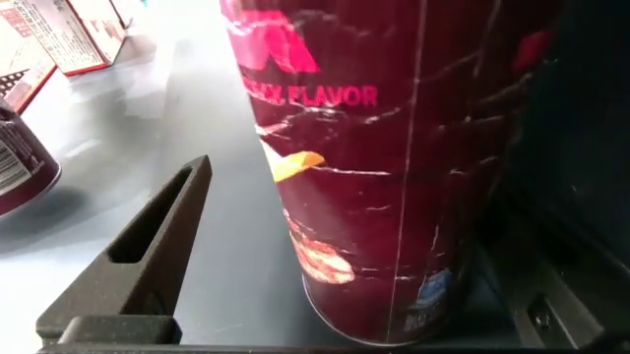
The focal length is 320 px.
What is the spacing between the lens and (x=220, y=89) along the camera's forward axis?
28.8 centimetres

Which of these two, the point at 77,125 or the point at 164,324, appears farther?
the point at 77,125

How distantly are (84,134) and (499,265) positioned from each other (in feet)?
1.012

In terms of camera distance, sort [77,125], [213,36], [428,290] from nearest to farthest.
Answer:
[428,290], [77,125], [213,36]

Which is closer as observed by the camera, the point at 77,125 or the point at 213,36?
the point at 77,125

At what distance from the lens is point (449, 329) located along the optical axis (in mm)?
124

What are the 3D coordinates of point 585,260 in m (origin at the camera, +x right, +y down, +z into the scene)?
(0.065, 0.020, 0.076)

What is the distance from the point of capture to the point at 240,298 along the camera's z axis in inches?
5.97

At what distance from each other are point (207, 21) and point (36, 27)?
0.595 feet

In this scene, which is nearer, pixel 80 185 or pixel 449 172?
pixel 449 172

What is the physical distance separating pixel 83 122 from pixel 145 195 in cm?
13.4

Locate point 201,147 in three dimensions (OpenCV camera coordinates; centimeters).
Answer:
(-8.1, -2.0, 23.2)

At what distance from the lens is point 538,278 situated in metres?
0.078

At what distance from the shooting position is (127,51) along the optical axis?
1.265 feet

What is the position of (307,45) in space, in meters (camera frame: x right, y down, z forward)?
(-0.001, -0.020, 0.049)

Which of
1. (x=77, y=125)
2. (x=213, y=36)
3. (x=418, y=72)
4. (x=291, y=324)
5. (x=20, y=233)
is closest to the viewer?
(x=418, y=72)

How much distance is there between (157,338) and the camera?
2.40 inches

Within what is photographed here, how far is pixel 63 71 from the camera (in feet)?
1.142

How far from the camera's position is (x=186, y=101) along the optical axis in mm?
281

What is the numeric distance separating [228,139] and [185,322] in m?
0.129

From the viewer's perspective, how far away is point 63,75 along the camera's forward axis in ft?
1.186

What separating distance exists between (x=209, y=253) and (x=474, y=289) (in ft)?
0.423

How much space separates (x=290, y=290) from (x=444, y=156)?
112 millimetres
